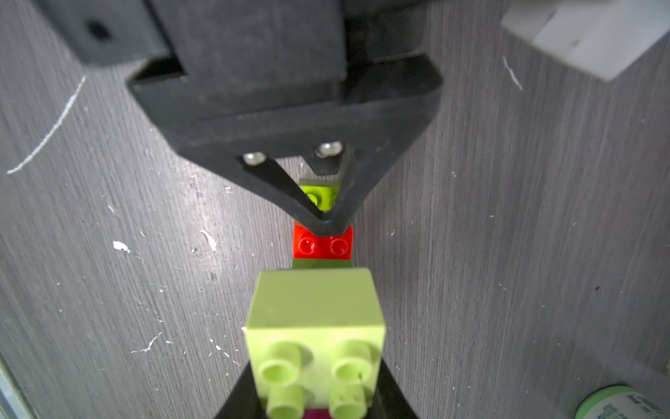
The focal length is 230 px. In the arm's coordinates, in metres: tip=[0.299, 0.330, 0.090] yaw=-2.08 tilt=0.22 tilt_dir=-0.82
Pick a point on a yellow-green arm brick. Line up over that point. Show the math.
Yellow-green arm brick: pixel (314, 326)
Going straight down, the gripper lands at: (324, 345)
Error right in the image ≈ -0.005 m
Error up in the image ≈ 0.033 m
Image right, in the arm's axes = (cos(yaw), sin(yaw)) = (cos(-2.08), sin(-2.08)) = (-0.487, -0.873)
Image up, in the arm's axes = (-sin(yaw), cos(yaw)) = (0.873, -0.487)
Move = error right · image right + error up · image up = -0.005 · (-0.487, -0.873) + 0.033 · (0.873, -0.487) = (0.031, -0.012) m
New position = tip + move = (0.299, 0.330) + (0.031, -0.012) = (0.330, 0.318) m
Distance to move = √(0.031² + (-0.012)²) = 0.033 m
Lined up already (within 0.02 m)? 0.033 ≥ 0.02, so no
